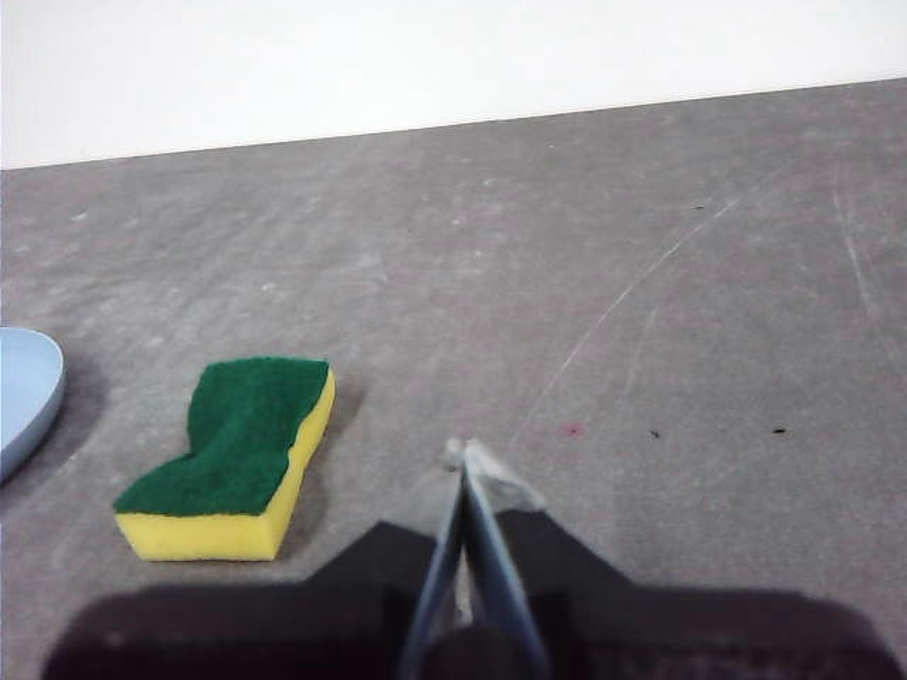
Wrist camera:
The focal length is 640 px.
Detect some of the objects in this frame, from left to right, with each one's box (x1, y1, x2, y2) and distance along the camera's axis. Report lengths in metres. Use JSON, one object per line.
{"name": "light blue plate", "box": [0, 327, 64, 483], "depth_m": 0.397}
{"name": "green and yellow sponge", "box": [113, 357, 334, 560], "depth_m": 0.291}

